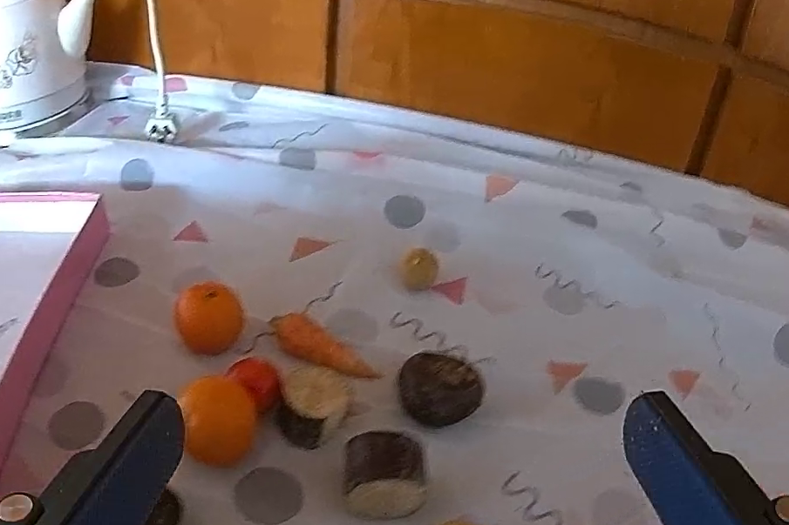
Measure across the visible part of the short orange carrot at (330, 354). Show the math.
Real size ≈ 6.2 cm
Edge pixels: (273, 319), (368, 378)
Size in pixels = √((368 - 273)² + (378 - 319)²) = 112 px
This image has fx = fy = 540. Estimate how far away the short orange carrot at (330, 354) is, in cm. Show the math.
Distance = focal length · real size / size in pixels = 540 · 6.2 / 112 = 29.9 cm
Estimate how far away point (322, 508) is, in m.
0.21
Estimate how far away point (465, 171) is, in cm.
42.5
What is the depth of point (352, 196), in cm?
42.4
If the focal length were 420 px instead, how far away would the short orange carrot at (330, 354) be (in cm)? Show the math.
Distance = focal length · real size / size in pixels = 420 · 6.2 / 112 = 23.2 cm
